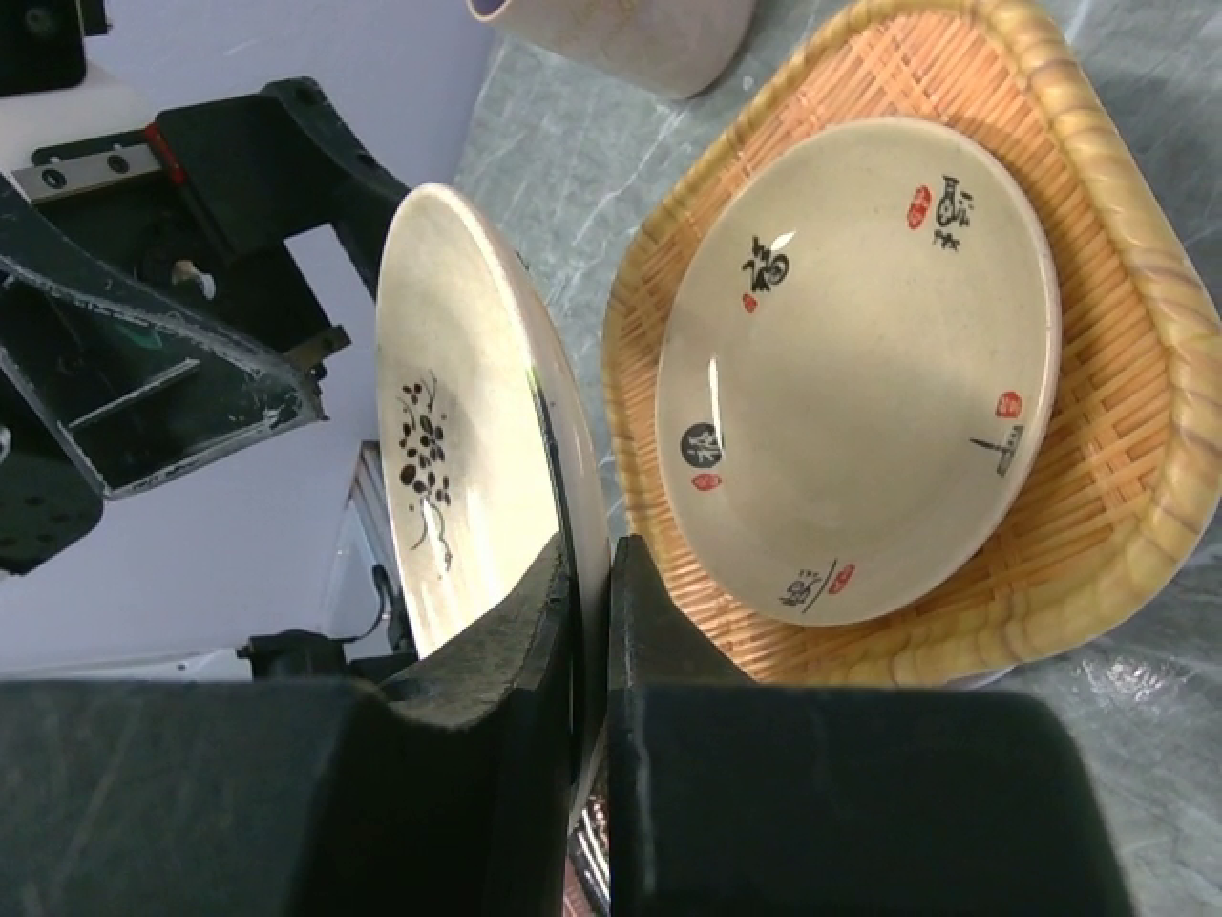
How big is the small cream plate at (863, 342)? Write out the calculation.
Actual size ≈ 14.6 cm
Edge pixels: (858, 123), (858, 621)
Apparent size = 621 − 123 = 498 px
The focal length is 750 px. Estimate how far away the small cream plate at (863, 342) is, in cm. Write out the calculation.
Depth = focal length × actual size / apparent size = 750 × 14.6 / 498 = 22.0 cm
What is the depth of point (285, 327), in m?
0.280
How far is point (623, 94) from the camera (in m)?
0.447
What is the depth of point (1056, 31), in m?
0.179
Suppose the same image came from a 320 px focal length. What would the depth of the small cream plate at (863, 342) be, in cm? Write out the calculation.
Depth = focal length × actual size / apparent size = 320 × 14.6 / 498 = 9.4 cm
